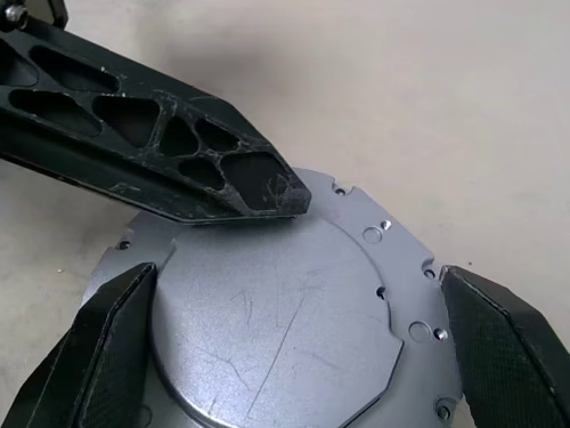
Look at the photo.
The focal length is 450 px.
foreground pick, the spot at (466,228) vs the spot at (226,385) = spot at (226,385)
camera range to the lid at (278,340) (cm) = 9
the spot at (446,380) distance from lens (cm) = 9
measured depth of the spot at (159,11) (cm) = 20
more remote of the spot at (24,400) and the spot at (347,340) = spot at (347,340)
the spot at (128,111) z distance from camera (cm) = 9
straight-line distance the spot at (159,11) to the lid at (278,340) (cm) = 17
